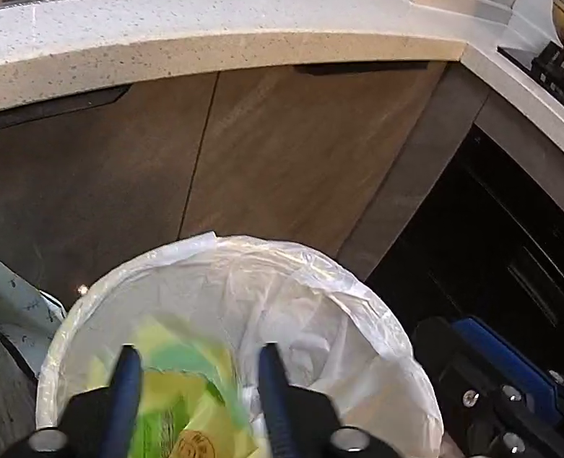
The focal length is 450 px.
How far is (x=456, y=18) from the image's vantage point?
817 mm

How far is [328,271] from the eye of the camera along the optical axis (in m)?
0.33

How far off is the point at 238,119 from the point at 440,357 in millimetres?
402

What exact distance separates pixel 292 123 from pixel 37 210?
13.18 inches

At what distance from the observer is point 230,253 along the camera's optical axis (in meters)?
0.32

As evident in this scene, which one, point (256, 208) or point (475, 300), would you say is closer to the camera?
point (256, 208)

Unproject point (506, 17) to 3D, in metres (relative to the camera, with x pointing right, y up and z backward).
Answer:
(0.672, 0.593, -1.060)

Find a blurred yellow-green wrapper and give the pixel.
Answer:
(188, 456)

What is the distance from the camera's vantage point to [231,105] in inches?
18.47

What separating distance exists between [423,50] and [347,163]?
0.24 m

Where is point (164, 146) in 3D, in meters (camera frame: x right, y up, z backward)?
(-0.121, 0.087, -0.447)

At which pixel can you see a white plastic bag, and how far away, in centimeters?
(349, 297), 32.2 centimeters

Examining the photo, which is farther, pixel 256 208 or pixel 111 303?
pixel 256 208

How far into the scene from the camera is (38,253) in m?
0.43

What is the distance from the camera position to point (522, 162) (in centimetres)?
70.1

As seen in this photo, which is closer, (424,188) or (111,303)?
(111,303)

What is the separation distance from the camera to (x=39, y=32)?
28.7 centimetres

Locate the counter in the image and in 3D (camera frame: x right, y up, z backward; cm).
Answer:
[123,24], at (-12.6, 17.4, -32.9)

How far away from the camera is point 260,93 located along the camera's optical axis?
0.49 m

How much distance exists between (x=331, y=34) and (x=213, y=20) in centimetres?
14.6
